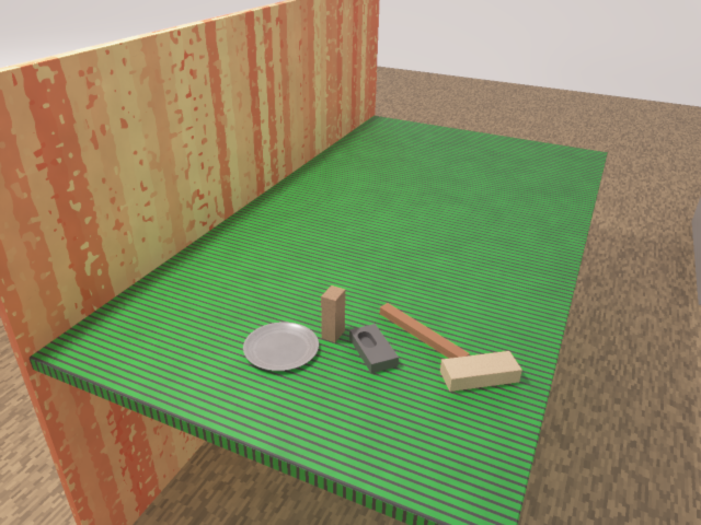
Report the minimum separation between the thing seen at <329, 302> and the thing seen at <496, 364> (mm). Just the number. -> 196
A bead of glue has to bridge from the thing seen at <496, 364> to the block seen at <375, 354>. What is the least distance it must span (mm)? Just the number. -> 72
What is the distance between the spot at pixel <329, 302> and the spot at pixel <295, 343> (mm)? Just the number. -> 105
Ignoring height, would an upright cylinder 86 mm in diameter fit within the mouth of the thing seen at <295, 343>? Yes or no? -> yes
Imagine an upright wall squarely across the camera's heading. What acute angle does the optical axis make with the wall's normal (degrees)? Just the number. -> 31
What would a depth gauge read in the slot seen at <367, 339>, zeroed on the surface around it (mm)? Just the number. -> 13
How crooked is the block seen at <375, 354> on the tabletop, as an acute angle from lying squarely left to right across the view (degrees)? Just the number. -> 68
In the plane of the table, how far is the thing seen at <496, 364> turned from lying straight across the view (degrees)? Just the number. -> 12
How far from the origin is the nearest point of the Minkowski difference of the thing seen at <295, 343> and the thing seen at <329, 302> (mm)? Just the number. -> 11
